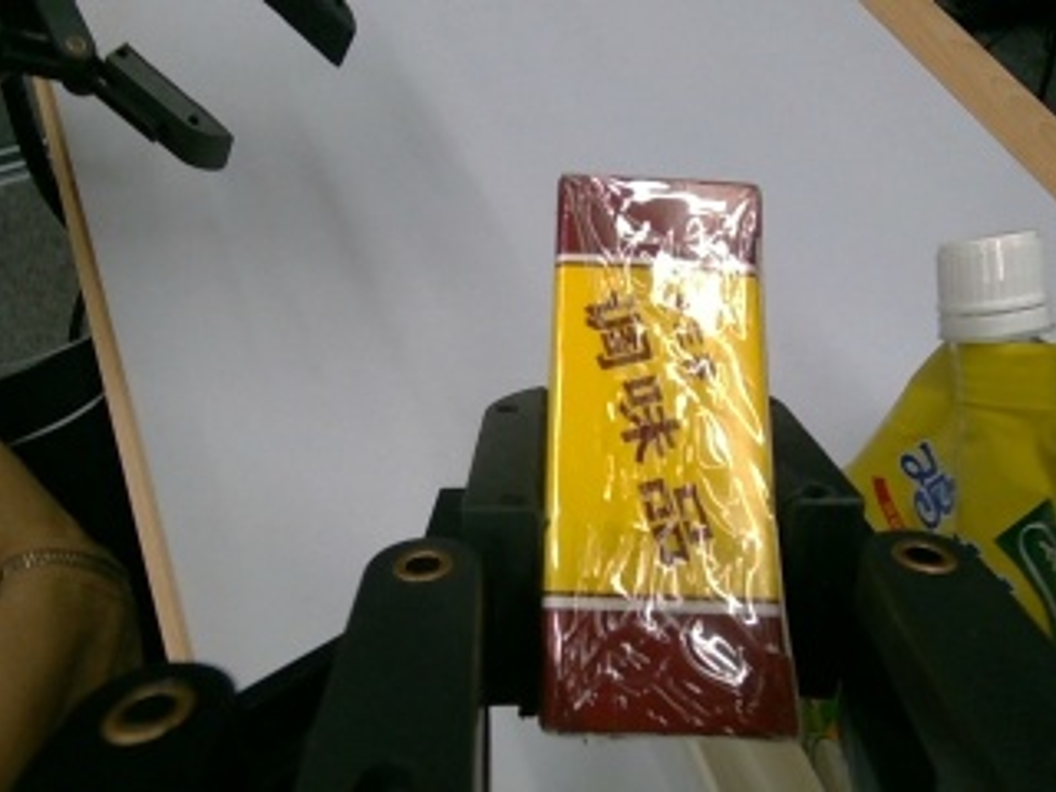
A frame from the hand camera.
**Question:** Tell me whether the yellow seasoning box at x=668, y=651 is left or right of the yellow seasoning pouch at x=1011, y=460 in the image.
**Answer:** left

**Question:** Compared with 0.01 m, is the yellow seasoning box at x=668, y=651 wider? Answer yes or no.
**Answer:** yes

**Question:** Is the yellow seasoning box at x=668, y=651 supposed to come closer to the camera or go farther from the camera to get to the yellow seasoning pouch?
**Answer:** farther

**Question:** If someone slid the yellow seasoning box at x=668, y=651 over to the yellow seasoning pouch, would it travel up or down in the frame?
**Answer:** up

